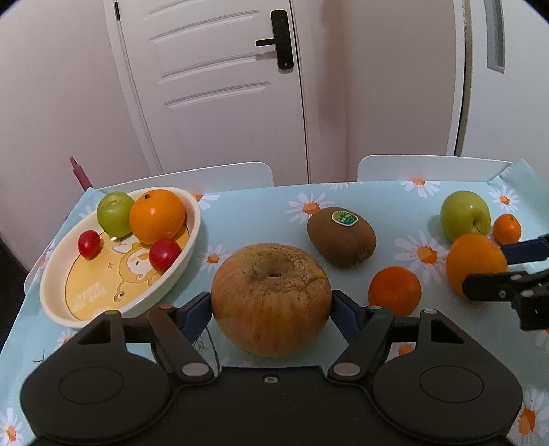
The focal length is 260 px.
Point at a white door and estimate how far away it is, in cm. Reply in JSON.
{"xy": [213, 86], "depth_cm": 97.5}
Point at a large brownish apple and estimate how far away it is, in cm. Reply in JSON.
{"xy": [271, 298], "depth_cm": 11.9}
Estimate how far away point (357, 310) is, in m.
0.108
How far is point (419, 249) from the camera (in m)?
0.213
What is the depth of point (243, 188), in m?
0.316
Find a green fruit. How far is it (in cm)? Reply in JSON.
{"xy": [115, 213], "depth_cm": 24.8}
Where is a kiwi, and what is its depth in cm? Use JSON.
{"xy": [341, 236], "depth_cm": 19.2}
